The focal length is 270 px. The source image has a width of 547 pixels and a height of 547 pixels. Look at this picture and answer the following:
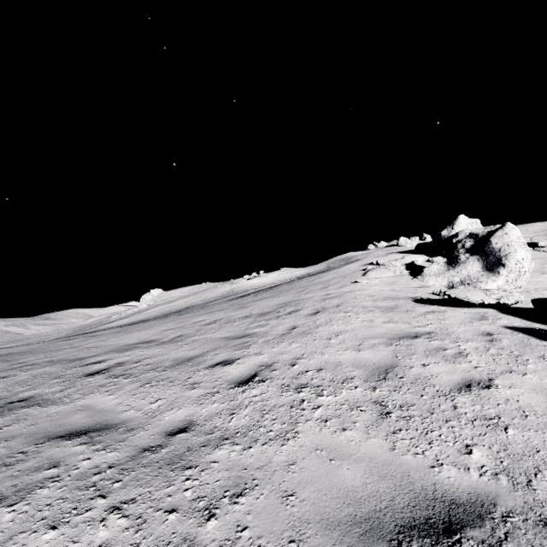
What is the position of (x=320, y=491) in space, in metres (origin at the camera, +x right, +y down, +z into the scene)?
(0.40, 1.82, 2.29)

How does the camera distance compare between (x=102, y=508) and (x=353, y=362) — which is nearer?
(x=102, y=508)

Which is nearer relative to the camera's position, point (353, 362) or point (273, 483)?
point (273, 483)

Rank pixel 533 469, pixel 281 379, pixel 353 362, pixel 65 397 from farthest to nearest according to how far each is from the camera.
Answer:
pixel 65 397 > pixel 353 362 > pixel 281 379 > pixel 533 469

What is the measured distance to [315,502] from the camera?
2.18m

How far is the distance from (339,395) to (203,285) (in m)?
64.2

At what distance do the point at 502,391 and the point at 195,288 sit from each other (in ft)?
205

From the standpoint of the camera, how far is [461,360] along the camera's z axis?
4.45 metres

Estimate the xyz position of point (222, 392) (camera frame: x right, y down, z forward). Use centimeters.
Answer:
(-80, 188, 430)

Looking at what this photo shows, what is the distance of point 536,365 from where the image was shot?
13.2 feet

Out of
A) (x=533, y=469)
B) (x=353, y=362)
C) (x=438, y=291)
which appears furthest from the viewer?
(x=438, y=291)

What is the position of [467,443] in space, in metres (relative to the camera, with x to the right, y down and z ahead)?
(1.89, 1.66, 2.67)

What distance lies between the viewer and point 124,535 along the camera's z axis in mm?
2029

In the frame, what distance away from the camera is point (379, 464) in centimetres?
254

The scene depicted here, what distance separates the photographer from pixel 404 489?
223 cm

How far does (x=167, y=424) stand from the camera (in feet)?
12.1

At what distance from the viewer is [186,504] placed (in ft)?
7.43

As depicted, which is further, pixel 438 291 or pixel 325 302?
pixel 438 291

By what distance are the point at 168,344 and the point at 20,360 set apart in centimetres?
610

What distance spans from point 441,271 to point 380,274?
2536mm

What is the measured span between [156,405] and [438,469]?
3.75 m

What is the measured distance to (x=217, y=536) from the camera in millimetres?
1961

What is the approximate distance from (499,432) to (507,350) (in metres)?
2.51
